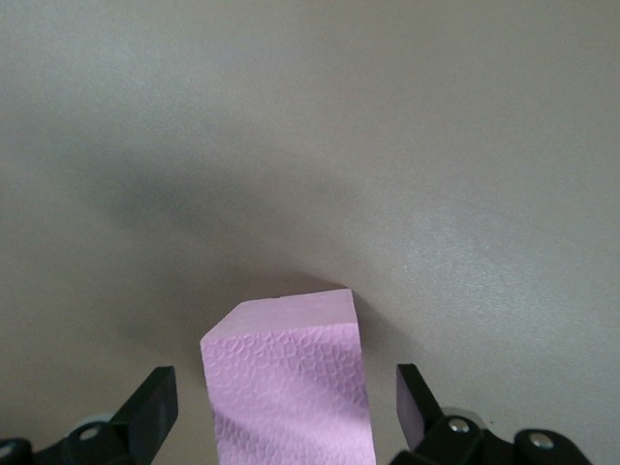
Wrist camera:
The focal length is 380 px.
[request] Which of the spot at (401, 255) and the spot at (217, 389) is at the greater distance from the camera?
[reply] the spot at (401, 255)
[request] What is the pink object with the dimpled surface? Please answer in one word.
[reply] Block
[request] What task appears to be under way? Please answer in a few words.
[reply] Grasping or releasing a block
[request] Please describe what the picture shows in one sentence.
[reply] A pink block with a textured face sits between two black gripper fingers against a plain, greyish-beige surface.
